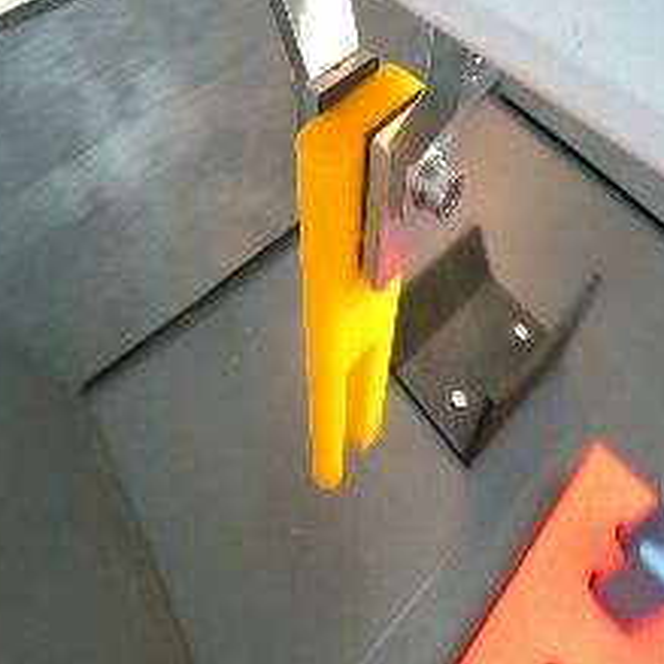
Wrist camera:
Give me the range from the camera to the spot at pixel (213, 50). Measure in millimeters.
410 millimeters
Give me the range from the camera to the fixture seen at (483, 344). Measure in millimeters.
391 millimeters
Give me the range from the camera to the spot at pixel (377, 16). Measure in millimeters.
477 millimeters
Give me the range from the camera to the spot at pixel (16, 274). Measure in millimeters.
352 millimeters
Give me the range from the camera to the spot at pixel (350, 247). Measure in millimeters.
142 millimeters
Give me the range from the camera to the spot at pixel (365, 410). Measure in millimeters.
223 millimeters
distance from the fixture seen at (483, 344) to the spot at pixel (16, 274)? Measure in millimeters.
365 millimeters
